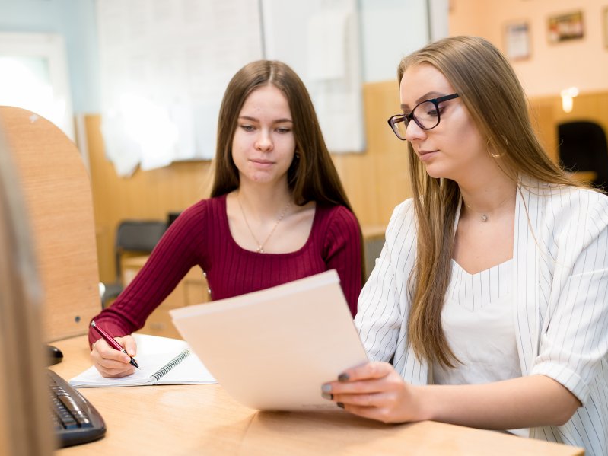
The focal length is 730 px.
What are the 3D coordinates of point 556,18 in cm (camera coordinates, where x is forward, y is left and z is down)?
(726, -254, -210)

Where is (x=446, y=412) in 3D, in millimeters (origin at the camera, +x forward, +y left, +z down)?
(1074, -211, 274)

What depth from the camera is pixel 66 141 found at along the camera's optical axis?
6.26 feet

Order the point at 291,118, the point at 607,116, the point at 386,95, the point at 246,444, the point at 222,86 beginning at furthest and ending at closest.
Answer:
the point at 607,116 → the point at 222,86 → the point at 386,95 → the point at 291,118 → the point at 246,444

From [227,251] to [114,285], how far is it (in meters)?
2.87

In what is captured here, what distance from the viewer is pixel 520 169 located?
53.0 inches

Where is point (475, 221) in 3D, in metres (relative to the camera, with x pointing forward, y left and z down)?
(1.43, -0.34, -0.01)

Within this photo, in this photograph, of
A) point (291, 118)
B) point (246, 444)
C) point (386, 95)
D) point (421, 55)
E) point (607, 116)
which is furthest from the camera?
point (607, 116)

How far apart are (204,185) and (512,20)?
6292mm

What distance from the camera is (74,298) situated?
195 cm

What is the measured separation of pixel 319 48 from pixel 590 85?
4.60 metres

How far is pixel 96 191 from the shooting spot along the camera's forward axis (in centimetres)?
558

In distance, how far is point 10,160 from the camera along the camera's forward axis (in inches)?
20.8

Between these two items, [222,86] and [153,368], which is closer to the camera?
[153,368]

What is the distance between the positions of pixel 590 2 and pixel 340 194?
19.7 feet

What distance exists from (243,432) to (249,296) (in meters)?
0.28

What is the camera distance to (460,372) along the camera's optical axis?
1357mm

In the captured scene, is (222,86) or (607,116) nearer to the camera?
(222,86)

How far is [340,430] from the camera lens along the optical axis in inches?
40.8

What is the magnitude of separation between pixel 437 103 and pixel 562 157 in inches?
223

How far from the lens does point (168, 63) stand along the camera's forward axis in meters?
4.81

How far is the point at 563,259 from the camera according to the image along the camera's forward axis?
4.04 feet

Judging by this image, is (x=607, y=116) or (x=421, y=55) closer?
(x=421, y=55)
